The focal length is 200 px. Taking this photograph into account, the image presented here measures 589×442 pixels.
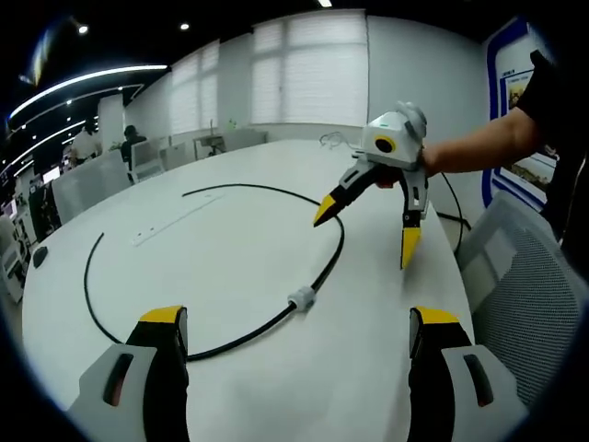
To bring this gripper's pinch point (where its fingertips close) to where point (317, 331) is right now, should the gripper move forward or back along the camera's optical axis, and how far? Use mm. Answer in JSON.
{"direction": "forward", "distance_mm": 72}

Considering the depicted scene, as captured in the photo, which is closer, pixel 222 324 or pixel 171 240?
pixel 222 324

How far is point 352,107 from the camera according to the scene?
204.1 cm

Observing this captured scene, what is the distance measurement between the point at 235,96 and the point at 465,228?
3837 mm

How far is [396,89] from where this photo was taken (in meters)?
1.660

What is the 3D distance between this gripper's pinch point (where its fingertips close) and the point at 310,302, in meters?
0.116

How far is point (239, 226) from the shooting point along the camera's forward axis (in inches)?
15.14

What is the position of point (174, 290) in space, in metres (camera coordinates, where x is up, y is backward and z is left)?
(-0.095, -0.225, 0.175)

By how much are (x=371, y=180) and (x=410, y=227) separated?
91 mm

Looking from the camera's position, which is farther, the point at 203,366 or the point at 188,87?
the point at 188,87

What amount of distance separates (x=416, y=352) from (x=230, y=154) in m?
1.390

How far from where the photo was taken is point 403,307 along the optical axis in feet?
0.679

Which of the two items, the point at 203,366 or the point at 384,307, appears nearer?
the point at 203,366

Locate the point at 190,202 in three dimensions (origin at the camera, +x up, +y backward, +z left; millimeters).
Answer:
(62, -503, 309)

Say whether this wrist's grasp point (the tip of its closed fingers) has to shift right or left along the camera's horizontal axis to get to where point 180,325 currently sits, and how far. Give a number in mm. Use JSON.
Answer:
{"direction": "left", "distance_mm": 66}

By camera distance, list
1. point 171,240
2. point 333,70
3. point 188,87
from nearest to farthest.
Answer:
point 171,240, point 333,70, point 188,87

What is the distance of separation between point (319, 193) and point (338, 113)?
2124 millimetres

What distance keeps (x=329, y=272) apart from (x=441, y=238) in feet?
0.917

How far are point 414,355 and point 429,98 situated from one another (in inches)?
101.06

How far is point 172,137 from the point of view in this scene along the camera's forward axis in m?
3.358

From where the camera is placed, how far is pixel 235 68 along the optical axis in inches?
89.67

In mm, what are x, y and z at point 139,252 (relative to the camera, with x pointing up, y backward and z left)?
(-58, -290, 314)

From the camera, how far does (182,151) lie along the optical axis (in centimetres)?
287.7

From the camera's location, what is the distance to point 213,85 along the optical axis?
8.309ft

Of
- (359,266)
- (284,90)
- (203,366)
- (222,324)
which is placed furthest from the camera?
(284,90)

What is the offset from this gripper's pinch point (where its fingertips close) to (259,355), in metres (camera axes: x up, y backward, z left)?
(-0.074, -0.045, 0.042)

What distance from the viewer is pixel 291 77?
83.19 inches
